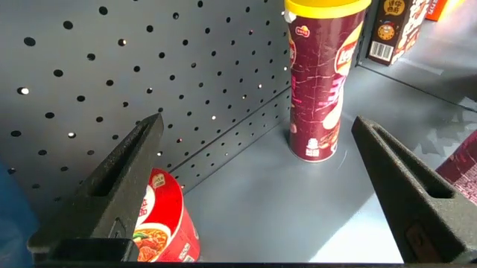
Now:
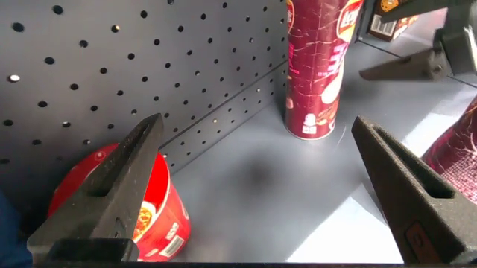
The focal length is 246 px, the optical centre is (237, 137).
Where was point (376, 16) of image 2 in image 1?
[373, 42]
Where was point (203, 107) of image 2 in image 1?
[212, 133]
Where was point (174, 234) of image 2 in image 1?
[186, 254]
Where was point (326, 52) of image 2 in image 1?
[325, 85]
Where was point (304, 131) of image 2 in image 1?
[307, 154]
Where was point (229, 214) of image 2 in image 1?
[236, 233]
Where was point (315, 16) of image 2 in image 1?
[315, 55]
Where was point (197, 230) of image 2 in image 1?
[206, 249]
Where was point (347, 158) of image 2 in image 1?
[349, 179]
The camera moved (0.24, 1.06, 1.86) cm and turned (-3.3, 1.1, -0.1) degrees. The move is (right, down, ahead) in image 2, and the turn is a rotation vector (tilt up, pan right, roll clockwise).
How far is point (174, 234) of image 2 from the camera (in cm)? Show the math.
Match in image 1: (186, 254)
Lens distortion: small
With the camera's turn undone = (186, 254) rotated by (3.3, -1.1, 0.1) degrees = (182, 237)
Shift in x = 182 - 174 = 8 px, too small to triangulate
Depth: about 20.4 cm
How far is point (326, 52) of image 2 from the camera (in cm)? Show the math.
Match in image 1: (325, 85)
Lens distortion: small
With the camera's turn undone = (325, 85) rotated by (3.3, -1.1, 0.1) degrees = (321, 71)
Shift in y = 71 - 52 = 19 px
Pixels from centre = 71 - 137 = -66 px
Depth = (focal length * move down - pixels from centre * move ahead) / shift = (246 * 1.06 - (-66) * 1.86) / 19 = (260.76 - (-122.76)) / 19 = 383.52 / 19 = 20.2 cm
